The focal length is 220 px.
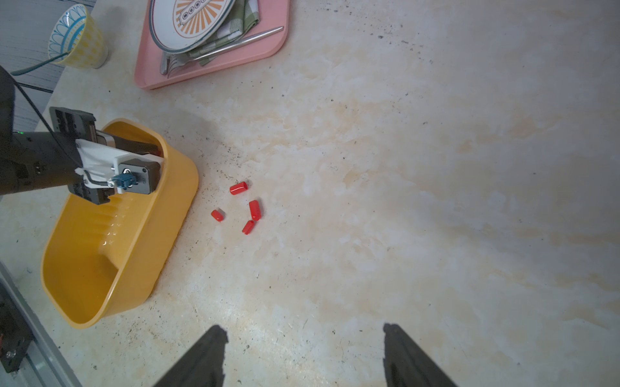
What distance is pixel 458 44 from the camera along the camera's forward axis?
0.24 metres

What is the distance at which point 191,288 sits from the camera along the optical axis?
296mm

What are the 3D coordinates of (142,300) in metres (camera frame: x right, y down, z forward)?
(-0.225, 0.124, 0.298)

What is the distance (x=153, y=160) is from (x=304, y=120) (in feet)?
0.61

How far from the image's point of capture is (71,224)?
321mm

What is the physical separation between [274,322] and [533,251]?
0.26 metres

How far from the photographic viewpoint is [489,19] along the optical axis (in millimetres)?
234

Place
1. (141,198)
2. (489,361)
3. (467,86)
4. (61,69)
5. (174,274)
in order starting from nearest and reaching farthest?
(489,361)
(467,86)
(174,274)
(141,198)
(61,69)

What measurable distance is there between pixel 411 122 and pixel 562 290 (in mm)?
188

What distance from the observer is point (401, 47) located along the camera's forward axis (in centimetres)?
26.0

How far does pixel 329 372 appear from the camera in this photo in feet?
0.73

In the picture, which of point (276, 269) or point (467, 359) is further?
point (276, 269)

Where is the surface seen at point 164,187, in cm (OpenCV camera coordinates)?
(-16.8, -1.8, 25.8)

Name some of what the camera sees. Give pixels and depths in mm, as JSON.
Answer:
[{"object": "bench", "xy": [436, 201], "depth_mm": 220}]

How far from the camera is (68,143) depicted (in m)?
0.23

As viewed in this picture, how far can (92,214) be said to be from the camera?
33.8 cm

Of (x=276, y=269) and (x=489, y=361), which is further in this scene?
(x=276, y=269)

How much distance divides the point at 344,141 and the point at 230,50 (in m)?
0.24
